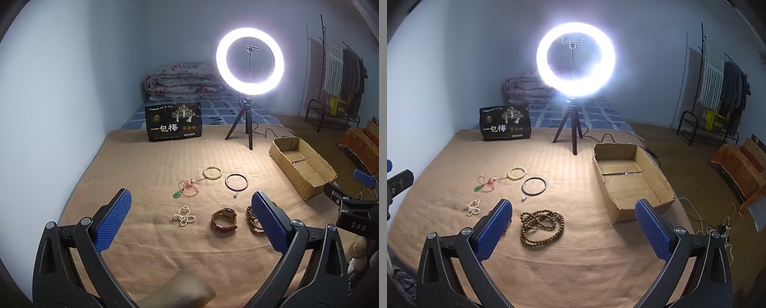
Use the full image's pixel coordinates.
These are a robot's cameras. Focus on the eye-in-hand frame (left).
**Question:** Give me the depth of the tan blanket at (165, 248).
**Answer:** The camera is 0.254 m from the tan blanket at (165, 248).

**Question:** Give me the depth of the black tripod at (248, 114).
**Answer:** The camera is 0.532 m from the black tripod at (248, 114).

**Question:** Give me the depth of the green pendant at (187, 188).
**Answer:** The camera is 0.401 m from the green pendant at (187, 188).

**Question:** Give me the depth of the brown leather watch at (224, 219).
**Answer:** The camera is 0.310 m from the brown leather watch at (224, 219).

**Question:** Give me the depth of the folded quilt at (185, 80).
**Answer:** The camera is 1.142 m from the folded quilt at (185, 80).

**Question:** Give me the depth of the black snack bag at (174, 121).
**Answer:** The camera is 0.593 m from the black snack bag at (174, 121).

